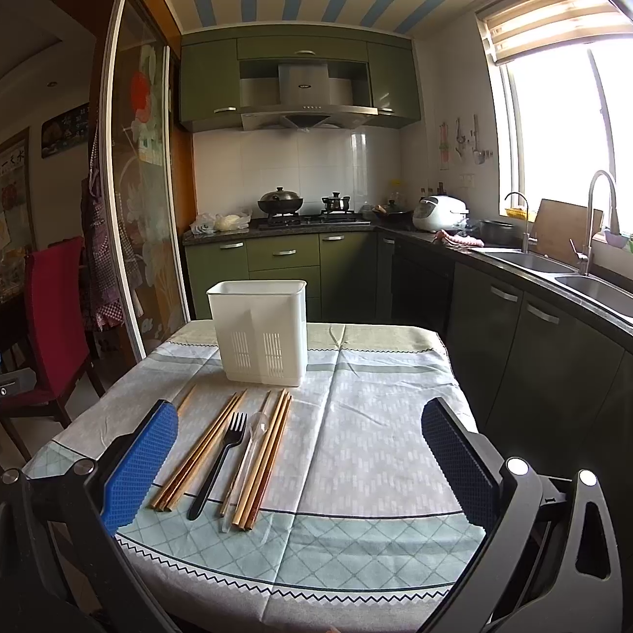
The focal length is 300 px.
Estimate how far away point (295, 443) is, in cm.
36.2
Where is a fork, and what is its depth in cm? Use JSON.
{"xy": [234, 434], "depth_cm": 37.6}
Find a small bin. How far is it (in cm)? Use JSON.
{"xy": [259, 319], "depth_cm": 43.2}
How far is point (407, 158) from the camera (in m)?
2.114
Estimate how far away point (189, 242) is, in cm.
178.5
